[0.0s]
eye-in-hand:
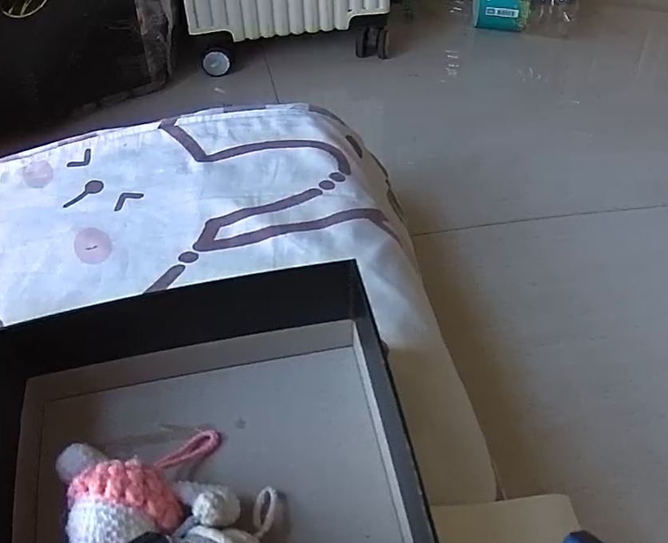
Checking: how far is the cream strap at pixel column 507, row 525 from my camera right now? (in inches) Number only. 10.7
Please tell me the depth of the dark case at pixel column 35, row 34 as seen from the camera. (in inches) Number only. 32.0
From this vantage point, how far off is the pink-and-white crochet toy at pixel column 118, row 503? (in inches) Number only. 9.0
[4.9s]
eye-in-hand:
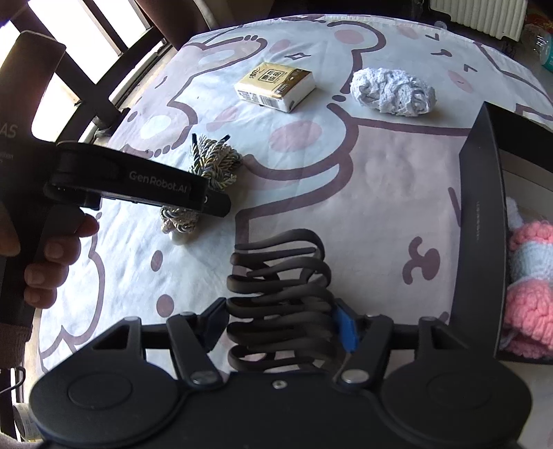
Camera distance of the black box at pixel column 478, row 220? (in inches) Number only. 5.3
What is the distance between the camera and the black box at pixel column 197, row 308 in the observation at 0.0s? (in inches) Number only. 11.8
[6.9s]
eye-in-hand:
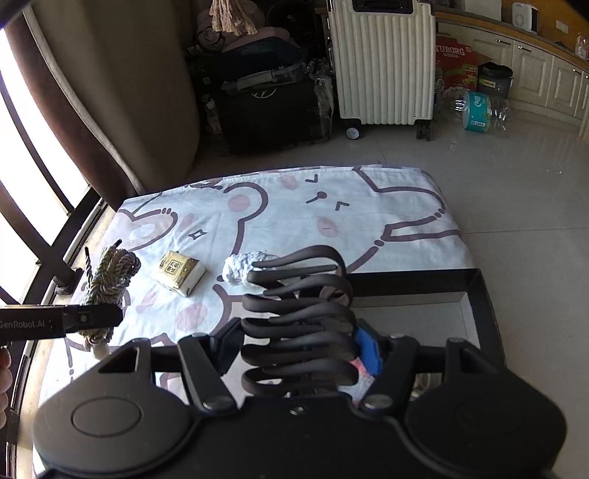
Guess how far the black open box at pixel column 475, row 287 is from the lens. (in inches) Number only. 10.1
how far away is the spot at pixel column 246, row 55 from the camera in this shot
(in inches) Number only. 28.6
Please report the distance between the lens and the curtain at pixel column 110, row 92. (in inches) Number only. 16.8
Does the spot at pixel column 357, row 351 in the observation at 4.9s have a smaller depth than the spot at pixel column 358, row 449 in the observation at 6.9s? No.
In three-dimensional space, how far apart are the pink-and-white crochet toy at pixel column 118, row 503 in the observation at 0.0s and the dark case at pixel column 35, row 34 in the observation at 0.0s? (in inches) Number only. 33.4
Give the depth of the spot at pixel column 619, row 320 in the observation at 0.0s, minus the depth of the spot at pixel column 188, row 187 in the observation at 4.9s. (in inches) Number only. 17.7
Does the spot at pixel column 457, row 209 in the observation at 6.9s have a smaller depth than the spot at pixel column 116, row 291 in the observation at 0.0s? No.
